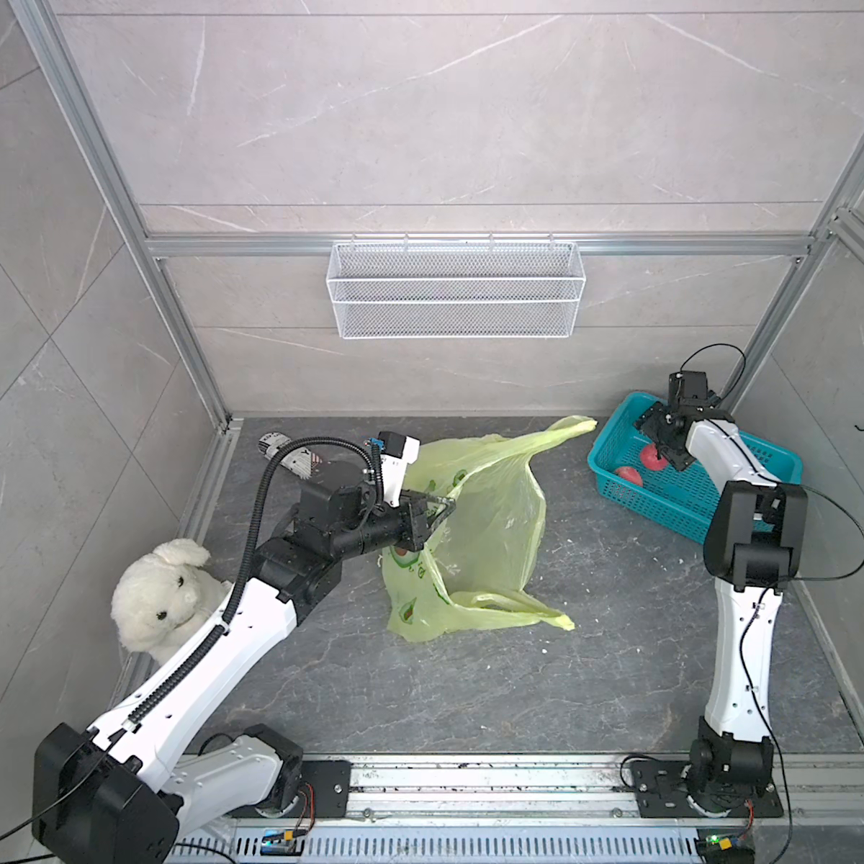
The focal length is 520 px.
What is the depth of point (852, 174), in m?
0.839
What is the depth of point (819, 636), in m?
0.952
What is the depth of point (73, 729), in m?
0.412
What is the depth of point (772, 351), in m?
1.096
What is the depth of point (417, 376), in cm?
118.5
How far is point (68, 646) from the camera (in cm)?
74.4
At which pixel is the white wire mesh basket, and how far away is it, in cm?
(376, 295), 90.1 cm
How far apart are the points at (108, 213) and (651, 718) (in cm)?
119.3
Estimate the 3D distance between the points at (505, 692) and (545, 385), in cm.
66.9
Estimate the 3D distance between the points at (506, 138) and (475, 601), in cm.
70.1
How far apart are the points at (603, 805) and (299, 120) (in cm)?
109.9
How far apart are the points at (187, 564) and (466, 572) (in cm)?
44.7
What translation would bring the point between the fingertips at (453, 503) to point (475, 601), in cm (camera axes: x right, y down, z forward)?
3.1, 13.7, 0.6
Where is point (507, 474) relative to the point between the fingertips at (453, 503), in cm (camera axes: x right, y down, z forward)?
9.0, -3.7, 12.7
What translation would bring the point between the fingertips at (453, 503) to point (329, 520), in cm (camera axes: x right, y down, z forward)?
-13.5, 0.5, -16.1
